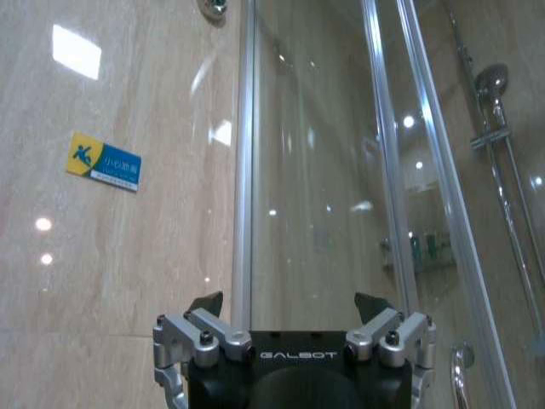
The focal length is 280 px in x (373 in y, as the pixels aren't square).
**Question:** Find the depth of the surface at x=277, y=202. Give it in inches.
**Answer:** Depth: 26.1 in.

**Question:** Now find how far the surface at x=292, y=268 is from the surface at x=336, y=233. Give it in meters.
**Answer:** approx 0.112 m

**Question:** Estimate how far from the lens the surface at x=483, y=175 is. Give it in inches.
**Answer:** Roughly 37.2 in from the viewpoint.

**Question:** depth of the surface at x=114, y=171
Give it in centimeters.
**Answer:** The depth is 55.1 cm.

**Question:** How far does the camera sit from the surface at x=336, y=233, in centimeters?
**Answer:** I'd estimate 52.4 cm.

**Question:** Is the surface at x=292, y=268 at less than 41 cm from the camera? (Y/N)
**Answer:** N.

